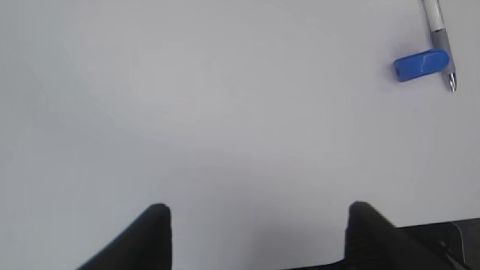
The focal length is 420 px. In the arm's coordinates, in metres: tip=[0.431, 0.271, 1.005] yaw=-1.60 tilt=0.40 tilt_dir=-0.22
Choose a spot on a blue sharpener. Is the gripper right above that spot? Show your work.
Blue sharpener: at (429, 62)
Going straight down, the gripper lands at: (231, 165)
Error right in the image ≈ 0.157 m
Error up in the image ≈ 0.088 m
Image right, in the arm's axes = (cos(yaw), sin(yaw)) = (cos(-1.60), sin(-1.60)) = (-0.029, -1.000)
Image up, in the arm's axes = (-sin(yaw), cos(yaw)) = (1.000, -0.029)
Move = error right * image right + error up * image up = 0.157 * (-0.029, -1.000) + 0.088 * (1.000, -0.029) = (0.083, -0.160) m
Target = tip + move = (0.431, 0.271) + (0.083, -0.160) = (0.514, 0.111) m
Length of the move = sqrt(0.083^2 + (-0.160)^2) = 0.180 m
Lined up (within 0.02 m)? 0.180 >= 0.02, so no
